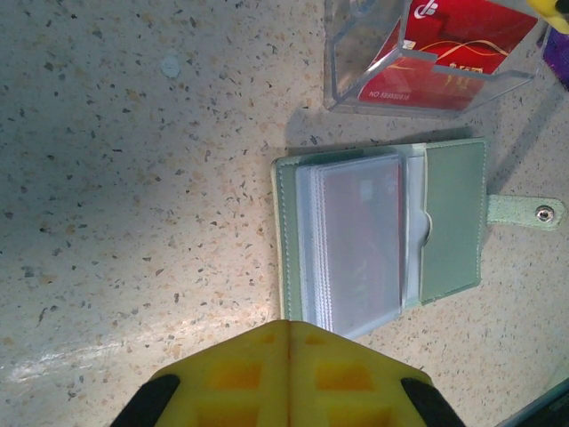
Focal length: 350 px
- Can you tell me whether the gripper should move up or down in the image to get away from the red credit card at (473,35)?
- Down.
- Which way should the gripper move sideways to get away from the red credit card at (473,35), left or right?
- Left.
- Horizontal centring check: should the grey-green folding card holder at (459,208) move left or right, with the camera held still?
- Left.
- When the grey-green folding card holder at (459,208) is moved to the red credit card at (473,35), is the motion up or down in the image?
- Up.
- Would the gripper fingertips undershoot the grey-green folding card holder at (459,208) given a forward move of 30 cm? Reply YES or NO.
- NO.
